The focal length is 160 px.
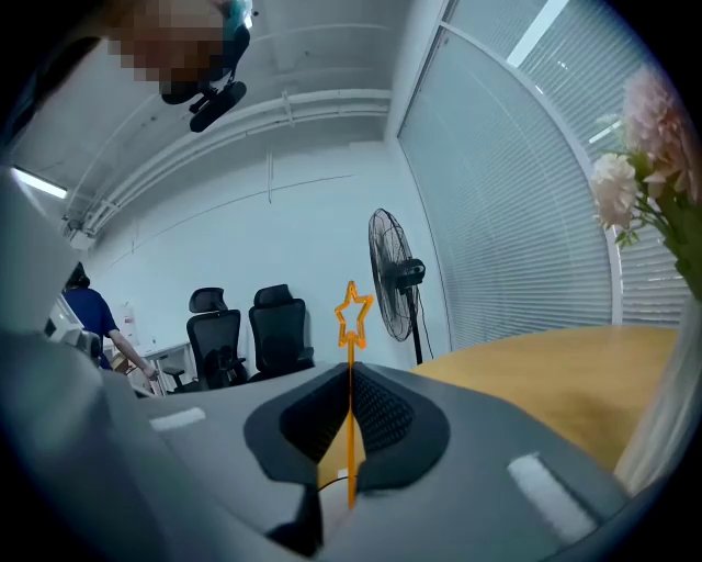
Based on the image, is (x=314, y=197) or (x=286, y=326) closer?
(x=286, y=326)

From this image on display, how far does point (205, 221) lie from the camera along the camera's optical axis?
1.505 m

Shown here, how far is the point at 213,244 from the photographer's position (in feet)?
4.882

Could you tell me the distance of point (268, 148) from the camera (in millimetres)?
1635

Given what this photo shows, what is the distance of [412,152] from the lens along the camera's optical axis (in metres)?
1.243

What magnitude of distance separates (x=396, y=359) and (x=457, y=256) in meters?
1.080

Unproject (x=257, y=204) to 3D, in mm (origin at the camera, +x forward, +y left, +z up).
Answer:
(1551, 1006, 811)

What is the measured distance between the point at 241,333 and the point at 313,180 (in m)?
1.743

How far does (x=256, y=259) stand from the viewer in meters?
1.501

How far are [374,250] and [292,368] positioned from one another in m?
1.164

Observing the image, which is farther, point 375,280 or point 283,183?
point 283,183

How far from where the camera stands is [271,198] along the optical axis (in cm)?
156.5

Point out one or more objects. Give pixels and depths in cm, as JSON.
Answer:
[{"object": "star stick", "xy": [351, 314], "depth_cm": 151.6}]

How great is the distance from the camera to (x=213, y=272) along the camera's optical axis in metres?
1.466

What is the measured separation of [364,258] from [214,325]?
137.6cm

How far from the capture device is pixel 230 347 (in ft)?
3.835

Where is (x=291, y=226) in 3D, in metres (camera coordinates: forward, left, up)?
(1.545, 0.593, 0.532)

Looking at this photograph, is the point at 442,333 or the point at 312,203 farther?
the point at 312,203
